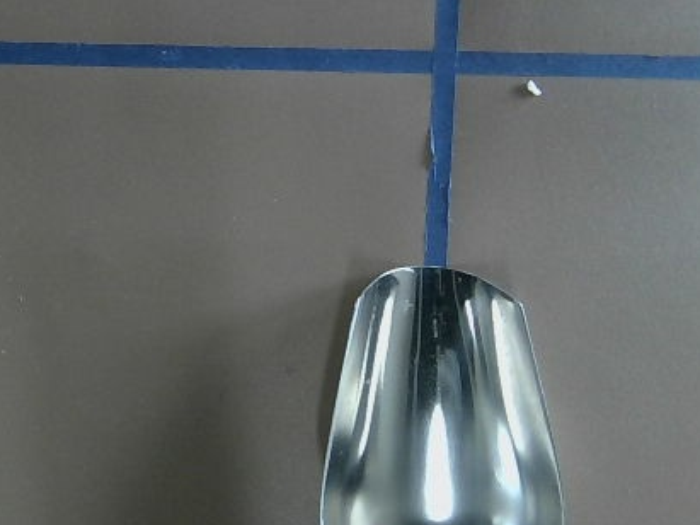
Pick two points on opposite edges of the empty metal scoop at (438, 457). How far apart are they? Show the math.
Actual size ≈ 9.6 cm
Opposite edges: (324, 457), (556, 457)
Size in the image = 556 − 324 = 232 px
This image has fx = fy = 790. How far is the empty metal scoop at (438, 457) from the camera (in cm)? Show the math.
Distance from the camera = focal length × actual size ÷ size in the image = 790 × 9.6 ÷ 232 = 32.7 cm
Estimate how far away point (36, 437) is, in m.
0.358
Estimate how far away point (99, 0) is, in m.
0.348
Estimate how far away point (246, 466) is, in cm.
35.4
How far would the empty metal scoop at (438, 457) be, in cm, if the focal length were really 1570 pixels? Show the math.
Distance from the camera = focal length × actual size ÷ size in the image = 1570 × 9.6 ÷ 232 = 65.0 cm
